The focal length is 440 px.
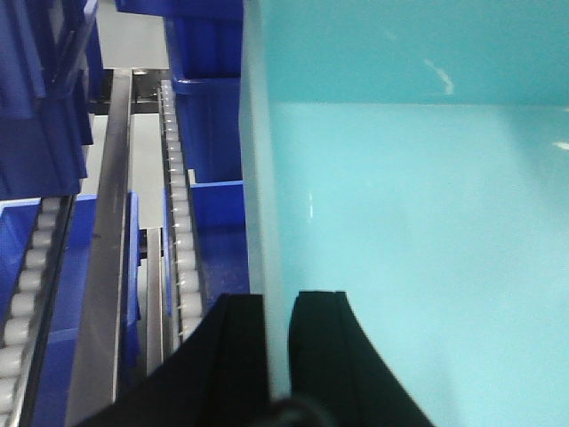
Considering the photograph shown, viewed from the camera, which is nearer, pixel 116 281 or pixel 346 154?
pixel 346 154

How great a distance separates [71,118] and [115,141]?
0.098 metres

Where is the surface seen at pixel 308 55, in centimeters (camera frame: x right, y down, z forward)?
(1.9, -7.4, 23.4)

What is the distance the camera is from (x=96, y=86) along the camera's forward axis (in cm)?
76.1

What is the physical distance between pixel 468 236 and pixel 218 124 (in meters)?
0.514

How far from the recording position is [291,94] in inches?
9.88

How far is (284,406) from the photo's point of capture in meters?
0.075

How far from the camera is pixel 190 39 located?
0.592 m

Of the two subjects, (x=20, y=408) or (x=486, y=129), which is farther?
(x=20, y=408)

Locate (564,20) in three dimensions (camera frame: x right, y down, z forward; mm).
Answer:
(149, -88, 224)

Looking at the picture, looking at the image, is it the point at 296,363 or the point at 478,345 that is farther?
the point at 478,345

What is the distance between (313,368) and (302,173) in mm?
158

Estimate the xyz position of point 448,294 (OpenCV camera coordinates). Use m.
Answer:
(0.084, 0.048, 0.211)

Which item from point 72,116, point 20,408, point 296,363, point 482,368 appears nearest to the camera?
point 296,363

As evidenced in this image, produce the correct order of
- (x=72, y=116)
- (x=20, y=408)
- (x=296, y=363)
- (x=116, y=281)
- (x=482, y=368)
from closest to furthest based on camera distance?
(x=296, y=363) → (x=482, y=368) → (x=20, y=408) → (x=116, y=281) → (x=72, y=116)

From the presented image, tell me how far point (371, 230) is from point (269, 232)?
0.098 metres

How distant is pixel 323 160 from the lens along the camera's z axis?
0.770ft

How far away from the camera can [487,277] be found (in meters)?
0.212

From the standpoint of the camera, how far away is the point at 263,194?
0.141m

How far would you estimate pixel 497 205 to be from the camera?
0.724 ft

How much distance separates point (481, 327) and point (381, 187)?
80 mm

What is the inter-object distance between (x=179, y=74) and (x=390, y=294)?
497mm

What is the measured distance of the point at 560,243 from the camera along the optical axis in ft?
0.714
